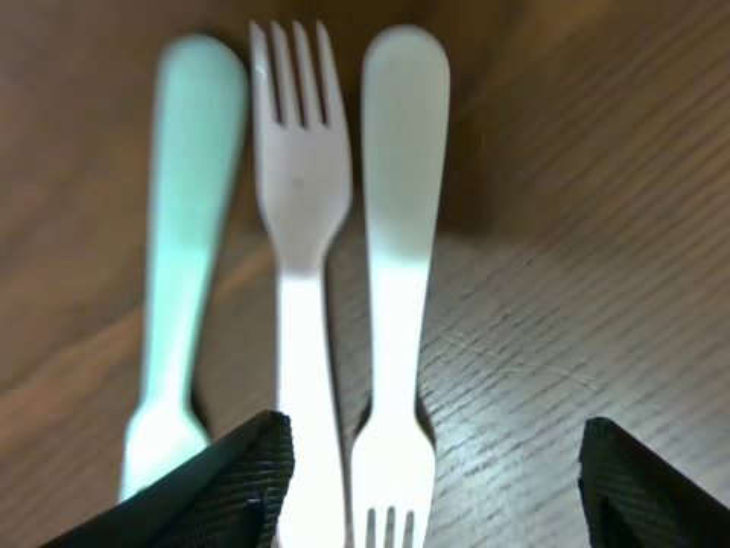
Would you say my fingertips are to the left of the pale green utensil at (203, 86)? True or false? false
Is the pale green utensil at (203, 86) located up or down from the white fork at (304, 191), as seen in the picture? up
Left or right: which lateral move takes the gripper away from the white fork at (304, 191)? right
